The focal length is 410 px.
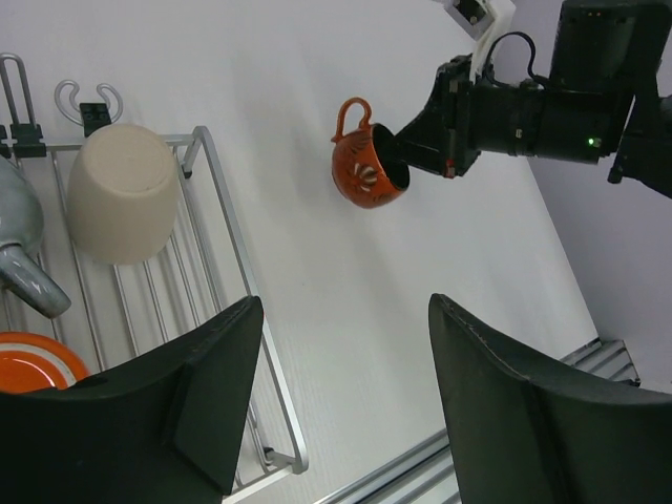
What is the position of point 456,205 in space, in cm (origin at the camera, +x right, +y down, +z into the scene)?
(17.9, -7.4, 63.8)

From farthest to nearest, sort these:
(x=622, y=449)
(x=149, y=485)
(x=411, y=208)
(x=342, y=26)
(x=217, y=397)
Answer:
(x=342, y=26) → (x=411, y=208) → (x=217, y=397) → (x=149, y=485) → (x=622, y=449)

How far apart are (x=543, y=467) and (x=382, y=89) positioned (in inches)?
25.11

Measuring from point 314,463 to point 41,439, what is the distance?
406 millimetres

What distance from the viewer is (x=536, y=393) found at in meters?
0.065

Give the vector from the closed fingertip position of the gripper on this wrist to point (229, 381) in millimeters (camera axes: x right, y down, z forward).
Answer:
(-31, 16, -39)

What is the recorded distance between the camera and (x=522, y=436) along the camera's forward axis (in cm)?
6.9

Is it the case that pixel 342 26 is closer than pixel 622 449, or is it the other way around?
pixel 622 449

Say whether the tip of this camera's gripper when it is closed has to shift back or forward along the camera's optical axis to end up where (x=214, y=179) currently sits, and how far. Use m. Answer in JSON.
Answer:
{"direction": "forward", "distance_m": 0.195}

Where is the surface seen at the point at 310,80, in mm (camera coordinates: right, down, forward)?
(-43, -236, 561)

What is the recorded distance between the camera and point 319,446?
41.5 cm

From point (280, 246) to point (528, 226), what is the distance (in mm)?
479

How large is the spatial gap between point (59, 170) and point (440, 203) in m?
0.478

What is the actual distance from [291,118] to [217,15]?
158mm

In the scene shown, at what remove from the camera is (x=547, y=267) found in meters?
0.717

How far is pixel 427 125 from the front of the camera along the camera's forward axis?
1.251ft

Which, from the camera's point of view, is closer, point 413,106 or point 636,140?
point 636,140

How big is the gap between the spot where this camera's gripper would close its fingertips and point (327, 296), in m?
0.325

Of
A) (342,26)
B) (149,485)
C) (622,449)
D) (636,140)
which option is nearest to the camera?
(622,449)

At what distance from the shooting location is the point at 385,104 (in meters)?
0.626

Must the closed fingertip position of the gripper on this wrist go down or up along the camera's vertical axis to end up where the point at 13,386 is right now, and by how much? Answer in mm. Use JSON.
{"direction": "down", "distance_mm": 51}

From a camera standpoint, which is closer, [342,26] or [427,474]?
[427,474]

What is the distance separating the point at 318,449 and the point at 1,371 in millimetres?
290

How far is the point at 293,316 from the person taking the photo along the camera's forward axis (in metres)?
0.444

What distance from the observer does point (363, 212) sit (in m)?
0.538

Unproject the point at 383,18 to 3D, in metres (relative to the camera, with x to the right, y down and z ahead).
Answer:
(0.072, -0.399, 0.693)

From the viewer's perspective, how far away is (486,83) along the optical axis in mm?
351
